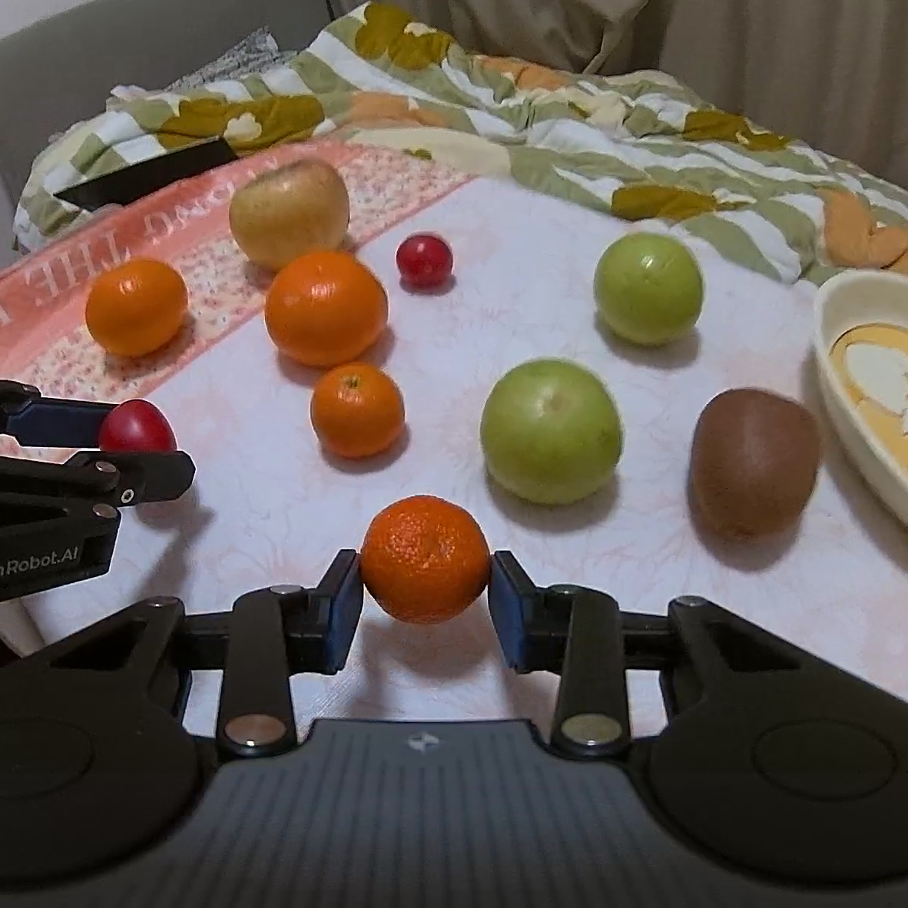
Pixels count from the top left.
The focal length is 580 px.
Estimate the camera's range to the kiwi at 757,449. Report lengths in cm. Roughly 17.7cm
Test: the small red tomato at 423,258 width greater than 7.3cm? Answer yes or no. No
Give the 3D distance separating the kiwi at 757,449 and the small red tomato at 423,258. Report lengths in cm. Roughly 19.3cm
